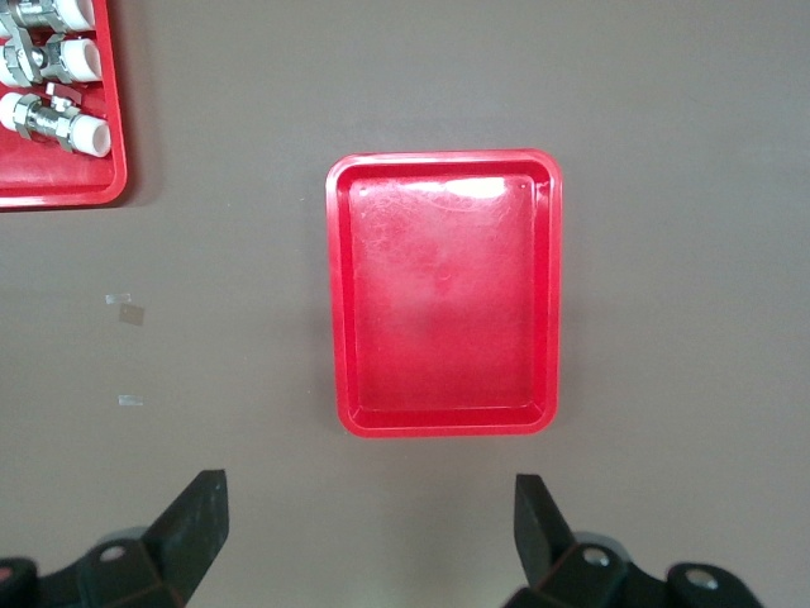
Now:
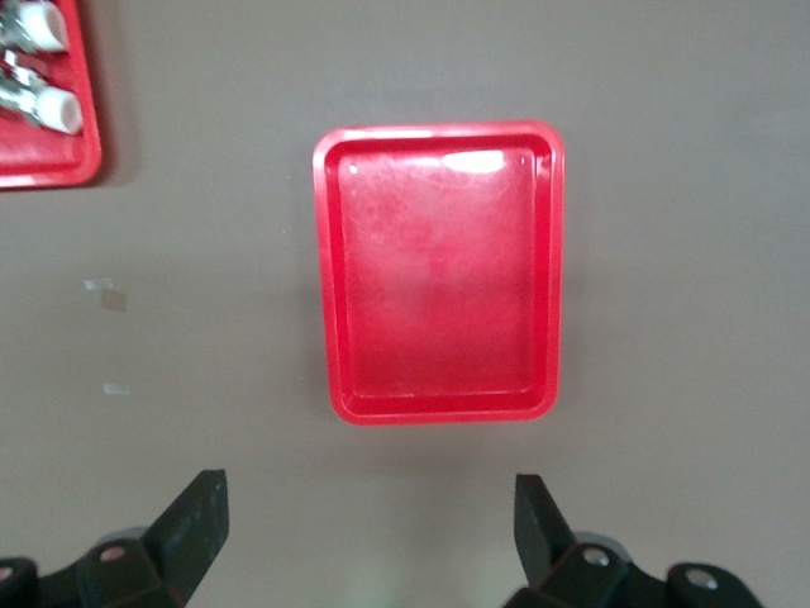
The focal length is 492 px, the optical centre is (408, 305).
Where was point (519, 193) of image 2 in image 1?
[519, 216]
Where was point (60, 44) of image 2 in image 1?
[94, 75]
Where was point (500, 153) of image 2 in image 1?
[502, 180]
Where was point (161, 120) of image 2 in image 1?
[184, 146]
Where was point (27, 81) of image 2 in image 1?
[62, 109]
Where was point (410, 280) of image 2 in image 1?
[416, 298]
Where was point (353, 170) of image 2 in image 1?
[363, 193]
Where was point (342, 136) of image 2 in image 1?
[353, 161]
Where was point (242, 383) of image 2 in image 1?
[252, 396]
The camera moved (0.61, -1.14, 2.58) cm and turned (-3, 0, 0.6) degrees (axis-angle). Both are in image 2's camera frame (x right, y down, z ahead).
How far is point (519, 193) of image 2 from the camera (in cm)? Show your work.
Same point in image 1: (519, 216)
Lens distortion: small
Without the rotation = (519, 216) rotated by (3, 0, -0.6) degrees = (519, 188)
Disparity in y = 188 − 193 = -5 px, too small to triangulate
Depth ≈ 54.4 cm
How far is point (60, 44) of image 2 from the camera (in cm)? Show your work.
Same point in image 1: (94, 75)
Lens distortion: small
Without the rotation = (94, 75) rotated by (3, 0, -0.6) degrees = (83, 46)
Disparity in x = 83 − 60 = 23 px
Pixels from centre = 83 − 408 = -325 px
Depth = (focal length × move right − pixels from centre × move ahead) ÷ disparity = (492 × 0.61 − (-325) × 2.58) ÷ 23 = (300.12 − (-838.5)) ÷ 23 = 1138.62 ÷ 23 = 49.5 cm
